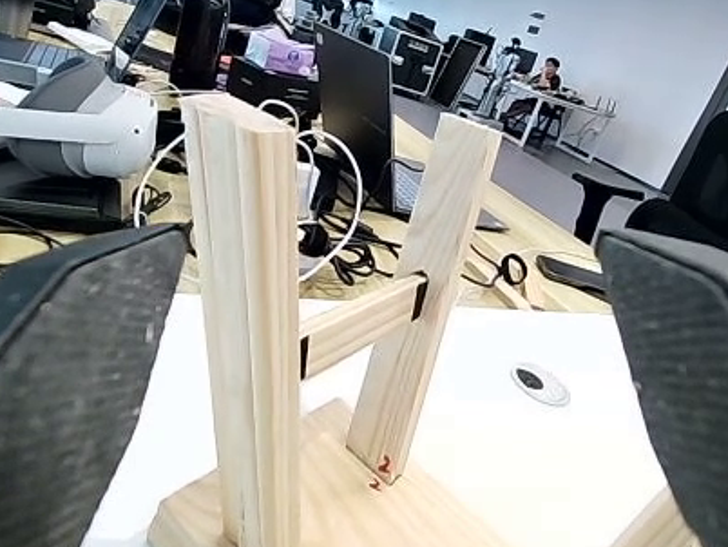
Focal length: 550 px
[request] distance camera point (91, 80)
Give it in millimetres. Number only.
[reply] 542
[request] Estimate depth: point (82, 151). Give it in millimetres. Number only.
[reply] 526
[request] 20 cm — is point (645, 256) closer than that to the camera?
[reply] Yes.
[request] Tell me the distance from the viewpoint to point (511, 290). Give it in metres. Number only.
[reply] 0.720
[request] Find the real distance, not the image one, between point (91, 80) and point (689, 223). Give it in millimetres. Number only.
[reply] 1542
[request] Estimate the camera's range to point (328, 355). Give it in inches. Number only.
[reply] 8.1
